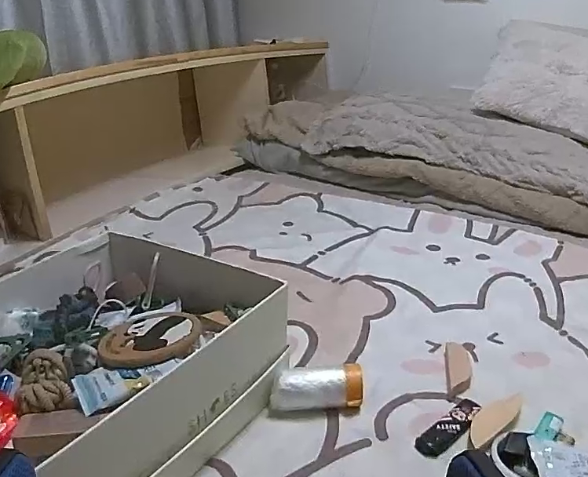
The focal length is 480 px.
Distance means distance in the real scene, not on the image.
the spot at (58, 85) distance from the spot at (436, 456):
78.7 cm
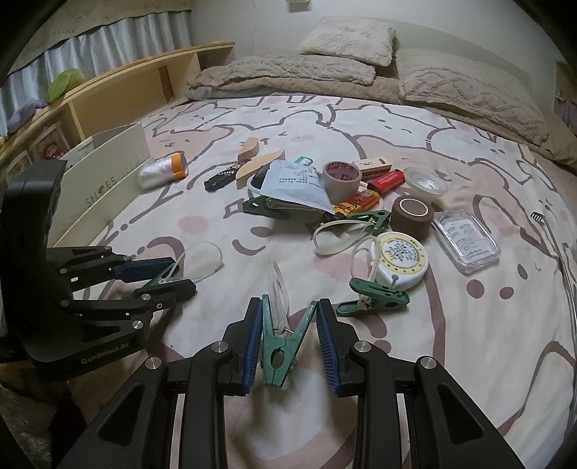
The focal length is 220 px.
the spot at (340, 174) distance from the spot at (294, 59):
79.3 cm
